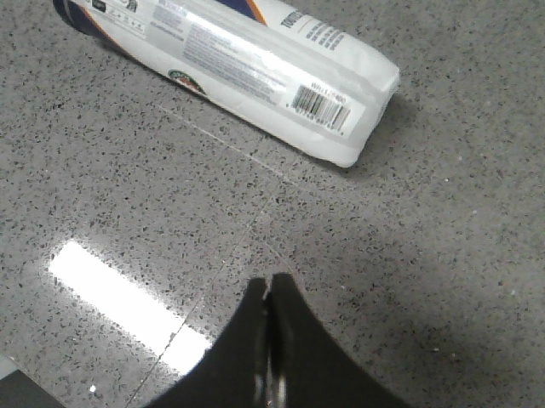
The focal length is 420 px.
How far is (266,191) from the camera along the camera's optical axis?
287 millimetres

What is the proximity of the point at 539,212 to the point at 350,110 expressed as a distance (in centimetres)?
15.5

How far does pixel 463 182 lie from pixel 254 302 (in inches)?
9.30

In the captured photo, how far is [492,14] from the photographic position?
0.32 m

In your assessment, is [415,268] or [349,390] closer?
[349,390]

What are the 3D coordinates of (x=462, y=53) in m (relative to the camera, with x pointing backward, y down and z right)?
(-0.313, -0.104, 0.143)

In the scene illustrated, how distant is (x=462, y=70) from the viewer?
0.31 metres

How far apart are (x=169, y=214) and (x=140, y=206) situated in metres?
0.02

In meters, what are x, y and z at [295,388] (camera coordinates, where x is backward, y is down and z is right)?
(-0.064, 0.030, 0.004)

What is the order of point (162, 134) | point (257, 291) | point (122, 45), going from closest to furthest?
1. point (257, 291)
2. point (122, 45)
3. point (162, 134)

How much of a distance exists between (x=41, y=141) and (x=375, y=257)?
0.801ft

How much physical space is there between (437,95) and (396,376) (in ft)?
0.63

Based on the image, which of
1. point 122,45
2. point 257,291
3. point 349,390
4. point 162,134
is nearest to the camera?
point 349,390

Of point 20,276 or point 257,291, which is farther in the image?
point 20,276

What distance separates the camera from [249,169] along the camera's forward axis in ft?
0.95

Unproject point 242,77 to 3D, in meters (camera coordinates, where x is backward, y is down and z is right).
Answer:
(-0.242, -0.067, -0.016)

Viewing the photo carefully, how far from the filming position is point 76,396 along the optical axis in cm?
25.4

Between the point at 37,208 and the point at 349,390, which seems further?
the point at 37,208

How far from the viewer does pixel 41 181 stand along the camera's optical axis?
291mm

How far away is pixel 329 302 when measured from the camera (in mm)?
267

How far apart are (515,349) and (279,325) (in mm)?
236

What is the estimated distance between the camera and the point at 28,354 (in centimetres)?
26.1

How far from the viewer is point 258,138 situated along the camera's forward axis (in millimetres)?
297
